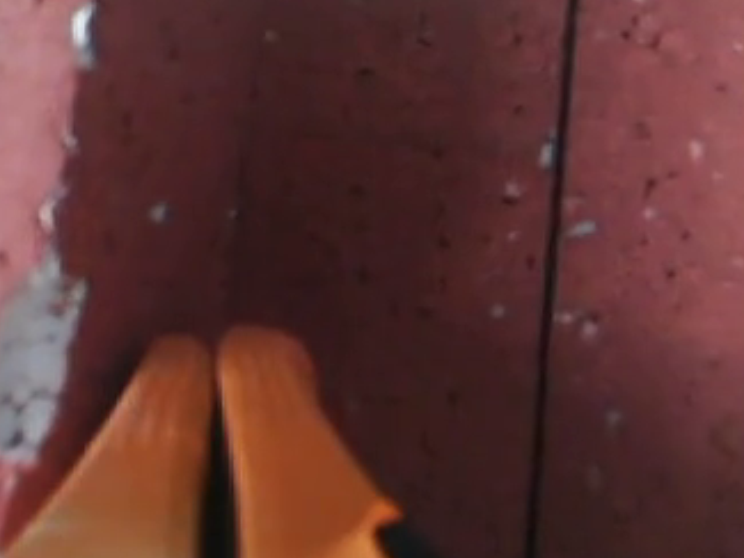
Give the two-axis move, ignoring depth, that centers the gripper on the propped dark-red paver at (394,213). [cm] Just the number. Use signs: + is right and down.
[2.2, -1.1]
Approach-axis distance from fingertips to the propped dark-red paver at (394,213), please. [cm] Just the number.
2.7
